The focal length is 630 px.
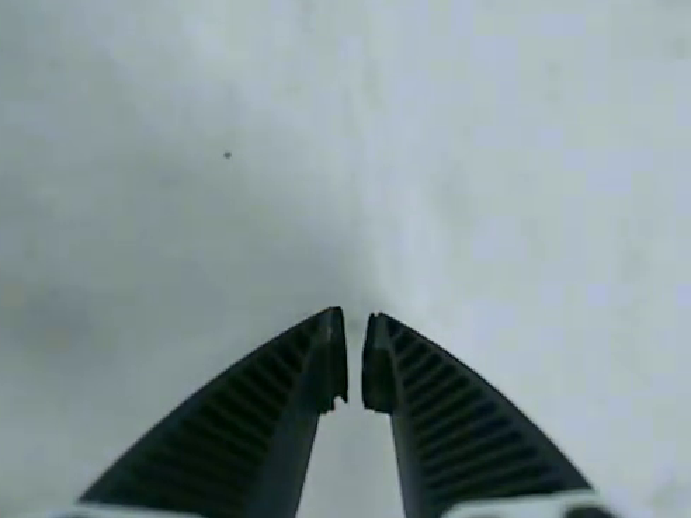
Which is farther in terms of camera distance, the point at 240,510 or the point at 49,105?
the point at 49,105

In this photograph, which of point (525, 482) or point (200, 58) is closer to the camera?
point (525, 482)

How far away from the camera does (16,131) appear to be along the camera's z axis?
0.120 metres

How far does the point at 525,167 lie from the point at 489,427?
53 mm

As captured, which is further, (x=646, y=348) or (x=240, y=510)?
(x=646, y=348)

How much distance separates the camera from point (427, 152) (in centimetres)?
12.1

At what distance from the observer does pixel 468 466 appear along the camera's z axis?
8.7cm

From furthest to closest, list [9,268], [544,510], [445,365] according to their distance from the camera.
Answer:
[9,268], [445,365], [544,510]

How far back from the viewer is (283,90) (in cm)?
11.7

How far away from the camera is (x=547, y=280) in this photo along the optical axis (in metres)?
0.129

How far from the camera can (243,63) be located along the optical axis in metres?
0.115

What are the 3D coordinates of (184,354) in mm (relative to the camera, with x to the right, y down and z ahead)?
(-34, 20, 135)

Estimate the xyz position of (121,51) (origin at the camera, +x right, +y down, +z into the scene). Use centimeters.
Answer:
(-4.0, -3.7, 11.5)

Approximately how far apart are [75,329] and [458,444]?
84mm

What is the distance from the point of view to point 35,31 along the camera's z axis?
0.374 feet

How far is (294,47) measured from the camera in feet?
0.375

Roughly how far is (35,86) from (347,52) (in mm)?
57

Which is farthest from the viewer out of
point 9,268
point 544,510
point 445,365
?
point 9,268

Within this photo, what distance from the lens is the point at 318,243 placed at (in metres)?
0.127

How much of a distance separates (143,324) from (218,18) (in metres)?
0.062

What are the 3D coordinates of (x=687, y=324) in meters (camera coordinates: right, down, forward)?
(0.073, 0.014, 0.133)

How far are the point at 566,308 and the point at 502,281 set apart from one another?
1.5 cm

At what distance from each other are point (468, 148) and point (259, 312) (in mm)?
54
